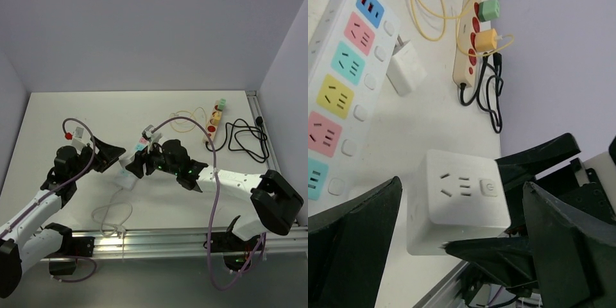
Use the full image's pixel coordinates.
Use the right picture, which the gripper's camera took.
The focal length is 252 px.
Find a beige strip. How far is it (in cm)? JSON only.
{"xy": [460, 67], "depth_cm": 52.3}
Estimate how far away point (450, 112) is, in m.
0.510
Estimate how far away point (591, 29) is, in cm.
69.5
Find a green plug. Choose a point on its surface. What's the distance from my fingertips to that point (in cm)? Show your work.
Where the fingertips would meet: pixel (461, 185), depth: about 14.9 cm
Green plug: pixel (491, 10), depth: about 57.0 cm
Ahead = object depth - fingertip depth = 57.0 - 14.9 = 42.1 cm
Right of the fingertips: about 5.1 cm
Down from the fingertips: about -35.1 cm
Straight-line distance = sqrt(ahead^2 + right^2 + down^2) = sqrt(42.1^2 + 5.1^2 + (-35.1)^2) = 55.0 cm
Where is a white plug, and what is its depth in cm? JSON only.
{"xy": [405, 70], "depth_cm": 34.3}
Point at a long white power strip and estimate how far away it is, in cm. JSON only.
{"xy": [338, 99], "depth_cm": 25.2}
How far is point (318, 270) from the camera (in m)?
0.071
